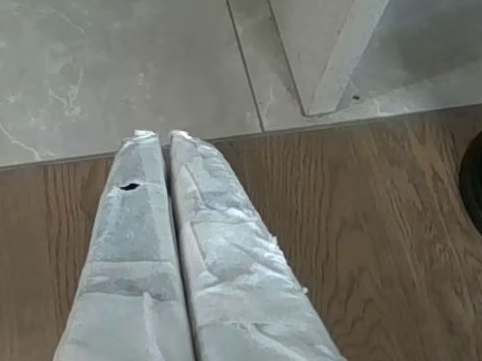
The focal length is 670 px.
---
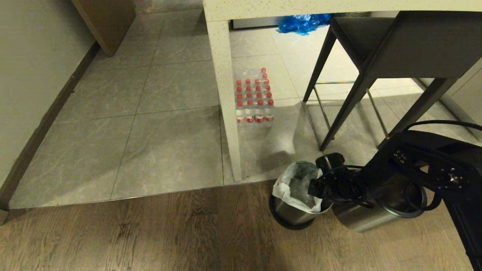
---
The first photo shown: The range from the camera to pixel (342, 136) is 0.930 meters.
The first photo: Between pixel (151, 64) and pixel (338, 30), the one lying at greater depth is pixel (151, 64).
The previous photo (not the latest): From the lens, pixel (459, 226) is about 0.896 meters away.
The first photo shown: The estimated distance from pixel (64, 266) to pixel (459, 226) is 0.490 meters.
